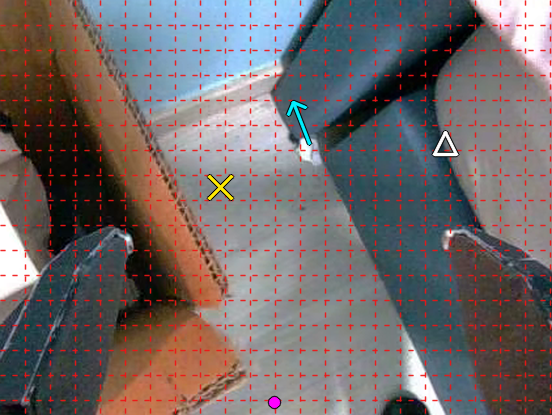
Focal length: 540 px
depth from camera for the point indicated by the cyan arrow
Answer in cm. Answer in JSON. {"answer_cm": 69.1}
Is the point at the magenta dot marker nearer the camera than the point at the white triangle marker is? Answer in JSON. {"answer": false}
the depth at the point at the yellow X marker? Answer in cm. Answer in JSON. {"answer_cm": 70.2}
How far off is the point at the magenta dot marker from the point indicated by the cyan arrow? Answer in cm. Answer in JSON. {"answer_cm": 38.1}
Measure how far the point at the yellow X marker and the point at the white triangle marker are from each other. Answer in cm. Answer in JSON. {"answer_cm": 30.5}
